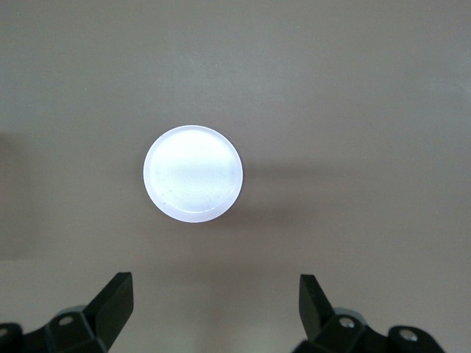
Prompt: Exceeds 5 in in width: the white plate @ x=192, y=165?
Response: Yes.

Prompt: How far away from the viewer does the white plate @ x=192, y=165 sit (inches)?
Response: 21.2

